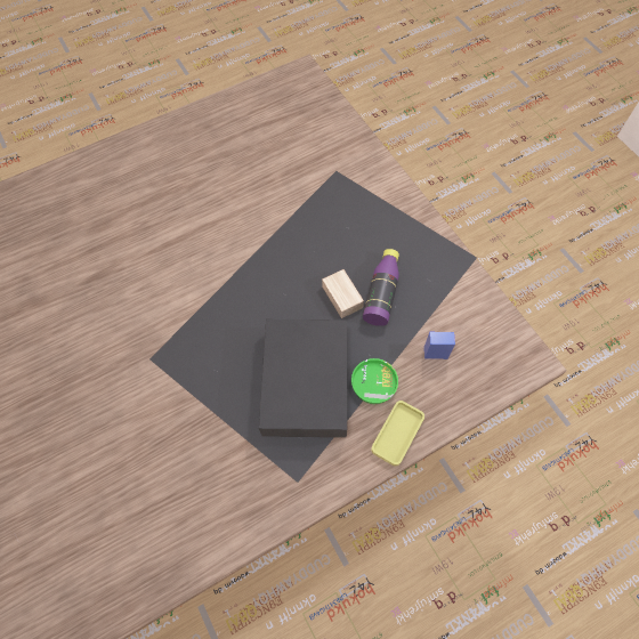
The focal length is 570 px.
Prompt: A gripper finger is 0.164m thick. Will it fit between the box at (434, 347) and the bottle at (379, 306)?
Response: no

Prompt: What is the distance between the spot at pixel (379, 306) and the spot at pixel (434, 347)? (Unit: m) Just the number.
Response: 0.125

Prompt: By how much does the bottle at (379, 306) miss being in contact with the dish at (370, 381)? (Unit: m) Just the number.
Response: 0.072

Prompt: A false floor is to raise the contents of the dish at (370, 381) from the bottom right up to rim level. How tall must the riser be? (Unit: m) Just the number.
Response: 0.012

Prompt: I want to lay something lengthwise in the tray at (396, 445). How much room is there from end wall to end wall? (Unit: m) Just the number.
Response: 0.098

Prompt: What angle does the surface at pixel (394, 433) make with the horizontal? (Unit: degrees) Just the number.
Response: 0

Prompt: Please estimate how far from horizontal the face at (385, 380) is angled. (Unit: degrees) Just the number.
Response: 0

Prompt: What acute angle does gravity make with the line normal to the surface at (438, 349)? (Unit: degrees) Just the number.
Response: 89

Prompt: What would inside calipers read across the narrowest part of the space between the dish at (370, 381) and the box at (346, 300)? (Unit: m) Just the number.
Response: 0.101

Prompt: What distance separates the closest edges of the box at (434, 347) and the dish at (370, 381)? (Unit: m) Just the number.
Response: 0.064

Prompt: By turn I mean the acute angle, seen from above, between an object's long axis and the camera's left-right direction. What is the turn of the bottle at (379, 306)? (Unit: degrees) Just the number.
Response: 75

